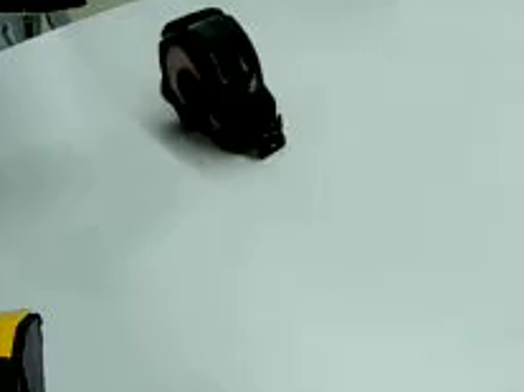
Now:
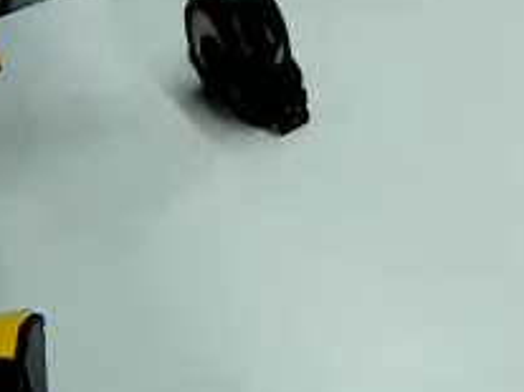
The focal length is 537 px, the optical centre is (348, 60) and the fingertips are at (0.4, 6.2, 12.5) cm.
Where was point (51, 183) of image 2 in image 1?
[38, 218]
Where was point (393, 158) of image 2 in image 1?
[368, 173]
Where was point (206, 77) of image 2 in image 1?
[182, 110]
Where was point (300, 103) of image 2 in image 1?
[275, 129]
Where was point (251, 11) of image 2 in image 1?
[226, 44]
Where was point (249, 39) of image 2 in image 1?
[225, 70]
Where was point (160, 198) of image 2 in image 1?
[149, 226]
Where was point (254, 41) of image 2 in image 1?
[230, 72]
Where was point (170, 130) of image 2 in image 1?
[150, 162]
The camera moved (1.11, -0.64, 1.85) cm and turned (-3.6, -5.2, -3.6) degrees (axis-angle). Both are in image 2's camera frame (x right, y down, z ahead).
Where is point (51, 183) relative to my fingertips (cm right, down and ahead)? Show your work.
In image 1: (38, 218)
Lens distortion: too large to triangulate
Estimated depth ≈ 28.8 cm
Right of the camera ≈ -18.2 cm
Down from the camera ≈ 7.5 cm
From the fingertips = (right, down, depth) − fingertips = (-18.2, 7.5, 28.8) − (0.4, 6.2, 12.5) = (-18.6, 1.3, 16.3) cm
Would the fingertips close on that exact spot? no
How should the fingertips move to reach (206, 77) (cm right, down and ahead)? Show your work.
In image 1: (182, 110)
Lens distortion: too large to triangulate
Estimated depth ≈ 36.4 cm
Right of the camera ≈ -9.9 cm
Down from the camera ≈ 1.1 cm
From the fingertips = (right, down, depth) − fingertips = (-9.9, 1.1, 36.4) − (0.4, 6.2, 12.5) = (-10.3, -5.1, 23.9) cm
Would the fingertips close on that exact spot? no
